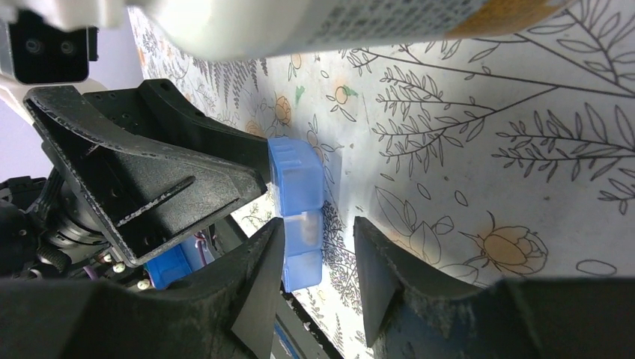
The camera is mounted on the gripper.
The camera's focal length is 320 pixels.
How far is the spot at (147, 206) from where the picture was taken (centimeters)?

16.9

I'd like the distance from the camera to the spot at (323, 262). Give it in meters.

0.208

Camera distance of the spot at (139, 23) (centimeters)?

47.8

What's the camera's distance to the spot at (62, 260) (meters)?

0.240

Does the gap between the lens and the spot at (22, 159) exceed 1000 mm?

no

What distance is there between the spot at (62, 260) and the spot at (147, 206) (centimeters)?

13.3

